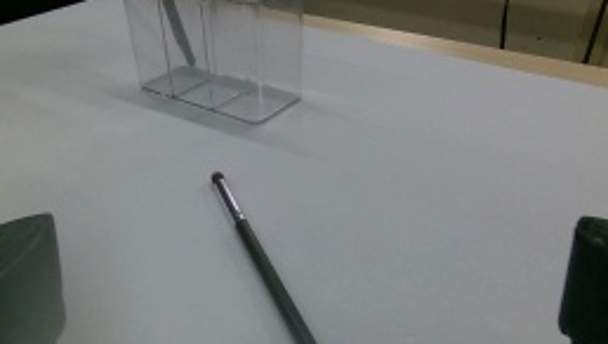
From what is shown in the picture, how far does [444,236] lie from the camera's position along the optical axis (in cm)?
25.9

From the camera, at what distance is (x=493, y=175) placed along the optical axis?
306 mm

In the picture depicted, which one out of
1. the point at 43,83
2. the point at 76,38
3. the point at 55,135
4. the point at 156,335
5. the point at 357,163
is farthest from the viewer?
the point at 76,38

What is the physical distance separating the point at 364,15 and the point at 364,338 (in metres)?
1.566

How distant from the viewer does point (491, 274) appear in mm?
236

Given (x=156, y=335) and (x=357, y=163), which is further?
(x=357, y=163)

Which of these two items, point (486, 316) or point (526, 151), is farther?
point (526, 151)

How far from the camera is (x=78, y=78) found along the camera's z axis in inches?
17.23

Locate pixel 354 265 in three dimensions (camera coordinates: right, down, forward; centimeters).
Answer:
(2.3, 4.4, 24.2)

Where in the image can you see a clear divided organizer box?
(215,29)

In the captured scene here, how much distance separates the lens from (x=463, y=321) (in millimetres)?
213

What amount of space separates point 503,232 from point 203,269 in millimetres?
149

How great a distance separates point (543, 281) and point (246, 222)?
0.457 feet

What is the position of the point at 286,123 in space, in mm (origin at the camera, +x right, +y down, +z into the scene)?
(-13, -33, 361)

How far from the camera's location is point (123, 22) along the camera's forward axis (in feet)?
1.878

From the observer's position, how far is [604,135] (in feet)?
1.129

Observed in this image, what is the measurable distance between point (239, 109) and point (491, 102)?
0.600ft

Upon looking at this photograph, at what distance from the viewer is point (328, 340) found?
8.02 inches
